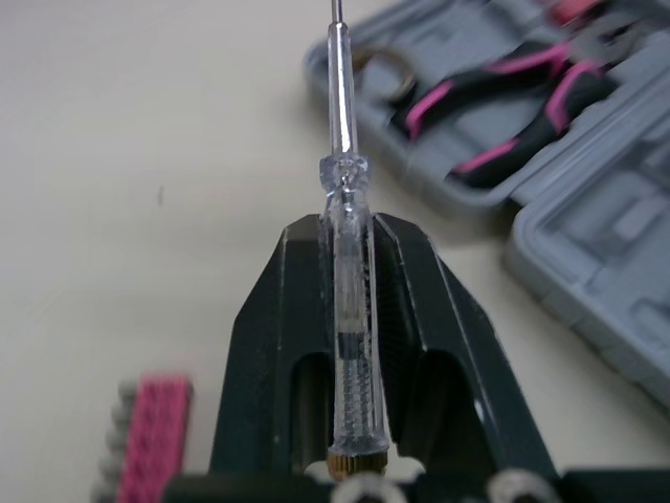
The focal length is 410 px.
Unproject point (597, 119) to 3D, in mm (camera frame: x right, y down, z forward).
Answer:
(130, -65, 202)

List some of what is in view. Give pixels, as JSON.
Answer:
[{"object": "clear-handled screwdriver", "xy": [342, 210]}]

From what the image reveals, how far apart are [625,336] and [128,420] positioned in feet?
0.61

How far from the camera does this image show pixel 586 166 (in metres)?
0.19

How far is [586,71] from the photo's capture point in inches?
8.24

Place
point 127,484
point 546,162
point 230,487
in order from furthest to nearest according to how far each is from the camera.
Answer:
point 546,162 → point 127,484 → point 230,487

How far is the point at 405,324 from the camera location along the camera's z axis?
0.06 meters

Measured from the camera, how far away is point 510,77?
21.4 centimetres

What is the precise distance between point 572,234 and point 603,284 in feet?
0.08

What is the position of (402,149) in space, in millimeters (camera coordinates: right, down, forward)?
(33, -49, 202)

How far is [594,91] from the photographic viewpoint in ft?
0.68

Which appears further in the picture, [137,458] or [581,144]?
[581,144]

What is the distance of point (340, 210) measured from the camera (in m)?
0.09

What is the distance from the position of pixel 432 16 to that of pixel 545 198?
157mm

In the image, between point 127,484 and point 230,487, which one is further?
point 127,484

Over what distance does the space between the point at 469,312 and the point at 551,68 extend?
0.697 feet

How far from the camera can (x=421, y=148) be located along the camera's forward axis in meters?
0.20

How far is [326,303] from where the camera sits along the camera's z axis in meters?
0.06
